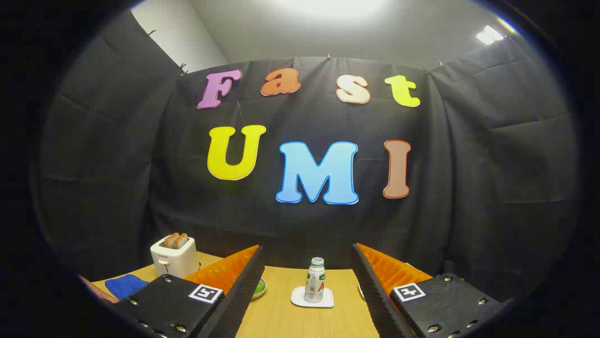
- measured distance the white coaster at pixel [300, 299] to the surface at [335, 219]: 400 mm
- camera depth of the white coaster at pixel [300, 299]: 454 mm
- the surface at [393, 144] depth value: 745 mm
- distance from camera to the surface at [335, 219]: 730 mm
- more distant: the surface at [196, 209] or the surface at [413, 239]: the surface at [196, 209]
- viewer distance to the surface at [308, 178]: 763 mm
